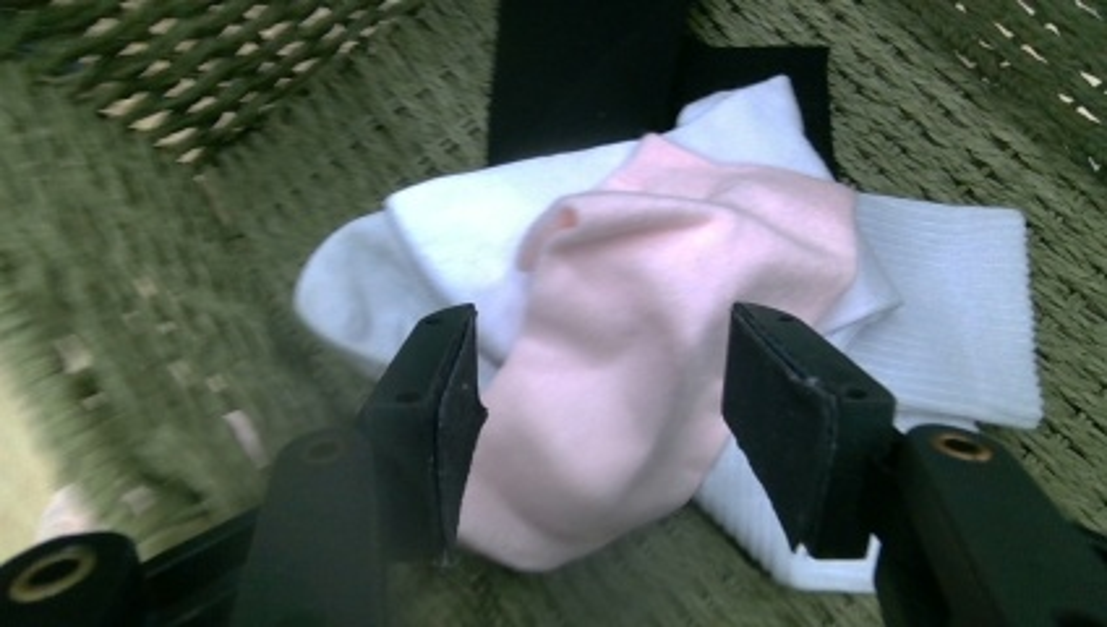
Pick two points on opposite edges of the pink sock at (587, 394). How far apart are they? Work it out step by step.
Actual size ≈ 12.9 cm
Edge pixels: (473, 547), (756, 168)
Size in pixels = sqrt((756 - 473)^2 + (547 - 168)^2) = 473 px
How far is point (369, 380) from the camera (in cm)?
19.6
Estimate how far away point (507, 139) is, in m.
0.205
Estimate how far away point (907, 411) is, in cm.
16.7
